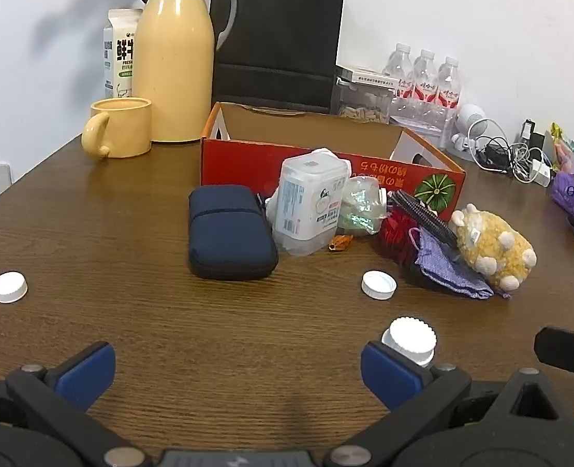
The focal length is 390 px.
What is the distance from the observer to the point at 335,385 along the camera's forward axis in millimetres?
231

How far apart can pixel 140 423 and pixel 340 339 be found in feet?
0.489

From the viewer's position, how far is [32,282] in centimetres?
26.4

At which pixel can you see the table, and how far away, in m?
(137, 239), 0.344 m

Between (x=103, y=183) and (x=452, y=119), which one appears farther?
(x=452, y=119)

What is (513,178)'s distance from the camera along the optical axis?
801 millimetres

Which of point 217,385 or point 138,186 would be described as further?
point 138,186

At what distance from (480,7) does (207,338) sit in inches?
37.46

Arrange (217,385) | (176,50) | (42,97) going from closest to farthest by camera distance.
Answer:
(217,385) < (176,50) < (42,97)

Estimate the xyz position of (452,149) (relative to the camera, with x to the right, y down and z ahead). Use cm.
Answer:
(40.7, -20.5, 87.0)

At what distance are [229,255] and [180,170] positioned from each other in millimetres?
252

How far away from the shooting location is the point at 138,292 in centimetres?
28.1

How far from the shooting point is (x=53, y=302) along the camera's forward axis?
24.9cm

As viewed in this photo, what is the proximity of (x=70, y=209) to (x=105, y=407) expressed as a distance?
26.8 cm

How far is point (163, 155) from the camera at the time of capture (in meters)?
0.556

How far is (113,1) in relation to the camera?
2.282 ft

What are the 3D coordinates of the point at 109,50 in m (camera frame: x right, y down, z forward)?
(-0.316, -0.344, 0.603)

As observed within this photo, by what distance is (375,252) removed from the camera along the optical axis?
0.386m
